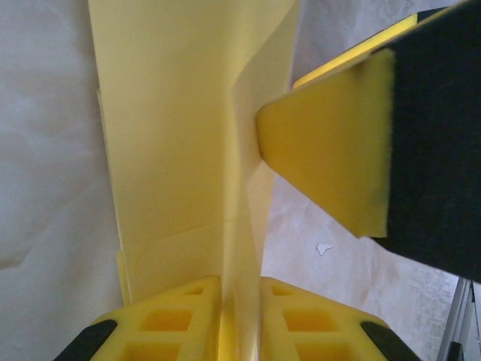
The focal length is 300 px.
> Wrist camera view: which way, up or down, to aim the gripper at the yellow sheet @ x=189, y=69?
Shift up.
> State whether the yellow sheet @ x=189, y=69 appears left or right of the gripper.
I'd say left.
> After going 0.9 in forward, am I still short of the yellow sheet @ x=189, y=69?
Yes.
